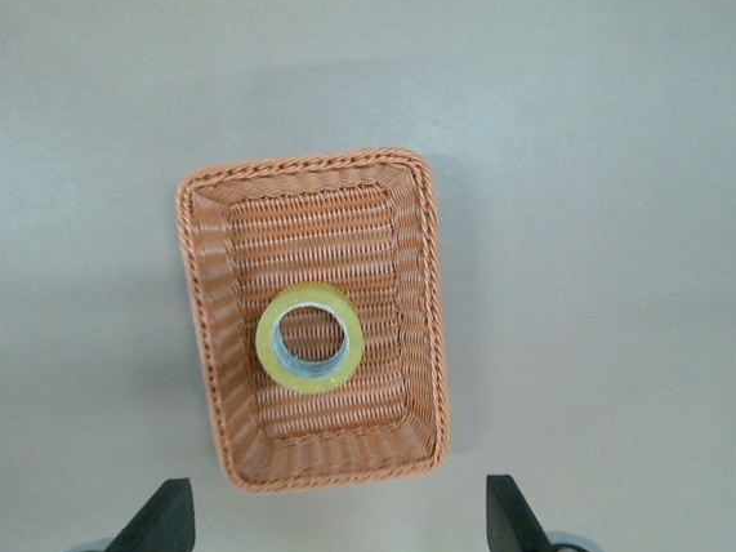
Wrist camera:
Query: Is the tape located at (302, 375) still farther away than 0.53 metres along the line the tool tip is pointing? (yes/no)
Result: No
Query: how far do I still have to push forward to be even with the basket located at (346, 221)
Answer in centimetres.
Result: 37.8 centimetres
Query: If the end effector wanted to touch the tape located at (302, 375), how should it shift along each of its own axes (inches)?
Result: 2.4 inches to the left, 2.3 inches down, 14.1 inches forward
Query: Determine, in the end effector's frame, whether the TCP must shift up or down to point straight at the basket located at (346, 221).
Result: Up
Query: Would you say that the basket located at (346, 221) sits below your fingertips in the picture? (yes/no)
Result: No
